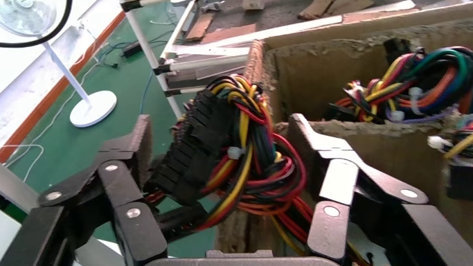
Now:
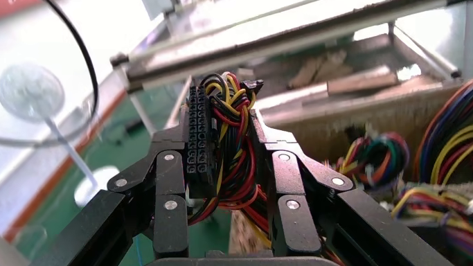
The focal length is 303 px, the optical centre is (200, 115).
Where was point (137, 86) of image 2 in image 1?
[134, 4]
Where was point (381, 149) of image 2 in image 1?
[440, 66]
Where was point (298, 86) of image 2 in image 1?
[310, 18]
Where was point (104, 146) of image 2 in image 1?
[100, 69]
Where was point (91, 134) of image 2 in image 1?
[87, 54]
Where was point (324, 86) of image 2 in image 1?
[339, 18]
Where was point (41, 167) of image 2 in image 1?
[35, 86]
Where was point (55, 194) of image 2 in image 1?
[52, 114]
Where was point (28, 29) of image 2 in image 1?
out of view
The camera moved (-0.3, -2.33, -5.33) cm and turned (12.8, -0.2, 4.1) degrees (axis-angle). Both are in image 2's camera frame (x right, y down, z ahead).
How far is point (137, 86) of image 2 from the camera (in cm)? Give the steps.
In image 1: (134, 4)
Lens distortion: small
Without the rotation = (134, 4) rotated by (-12.8, 0.2, -4.1) degrees = (133, 81)
Parallax in y = 81 - 86 = -5 px, too small to triangulate
Depth by eye ≈ 108.8 cm
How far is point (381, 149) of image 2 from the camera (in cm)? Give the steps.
In image 1: (440, 66)
Lens distortion: small
Without the rotation = (440, 66) rotated by (-12.8, 0.2, -4.1) degrees = (436, 117)
Parallax in x = 436 - 381 = 55 px
Pixels from centre = 436 - 200 = 236 px
Depth = (focal length × move right - pixels from centre × move ahead) / parallax = (303 × (-0.3) - 236 × (-5.33)) / 55 = (-90.9 - (-1257.88)) / 55 = 1166.98 / 55 = 21.2 cm
